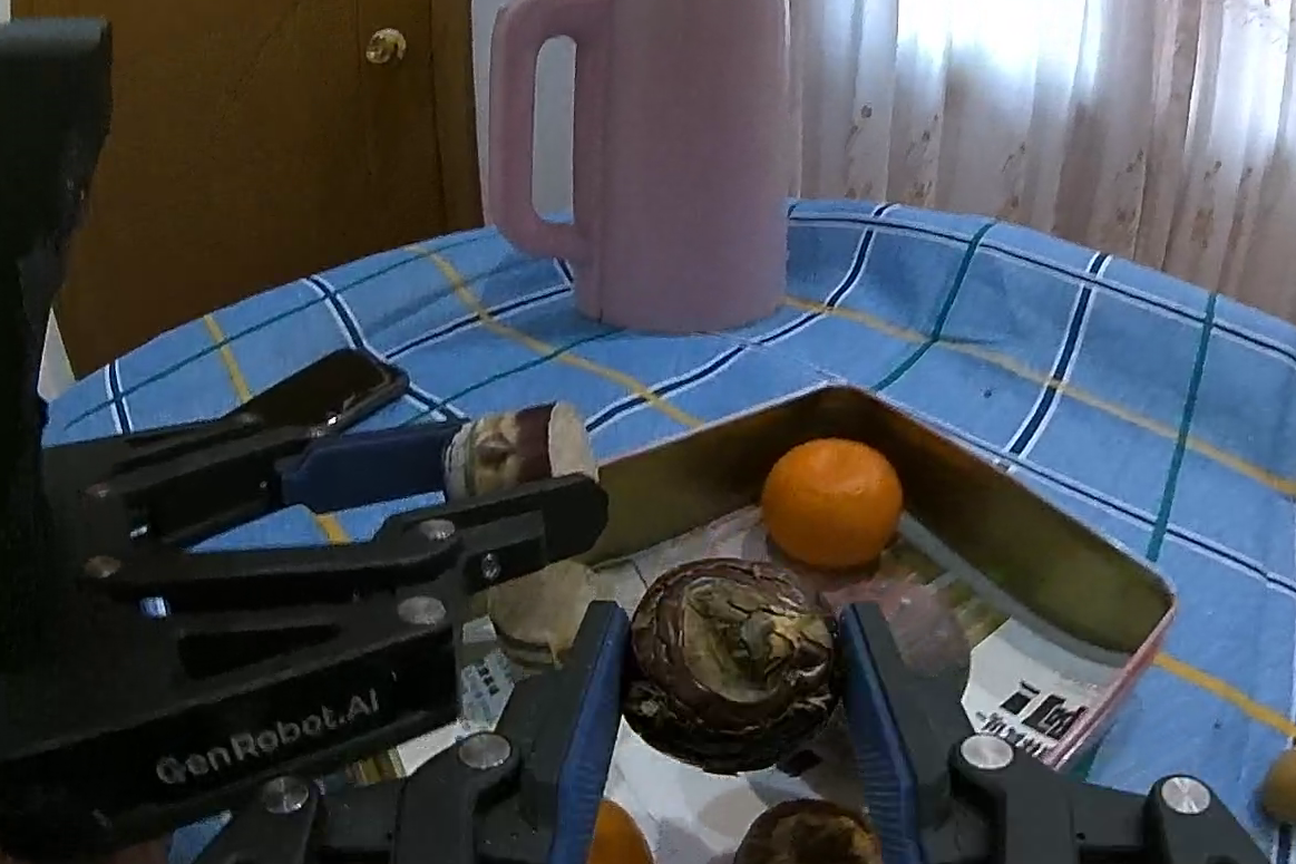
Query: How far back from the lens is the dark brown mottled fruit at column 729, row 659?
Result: ~104 mm.
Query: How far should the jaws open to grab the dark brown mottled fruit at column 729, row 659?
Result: ~34 mm.
